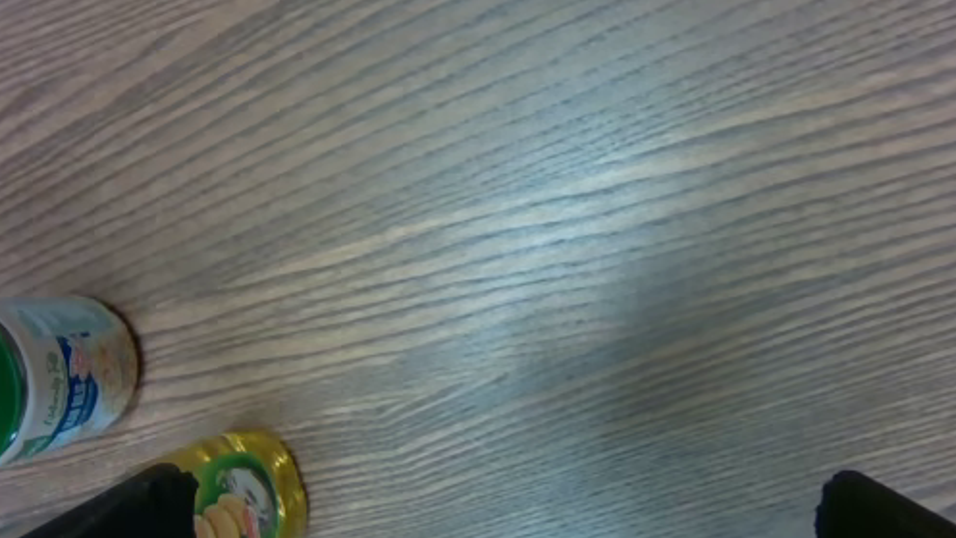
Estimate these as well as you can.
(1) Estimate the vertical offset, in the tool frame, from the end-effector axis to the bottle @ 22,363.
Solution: down 55 millimeters
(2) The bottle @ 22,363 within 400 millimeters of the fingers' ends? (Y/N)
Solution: Y
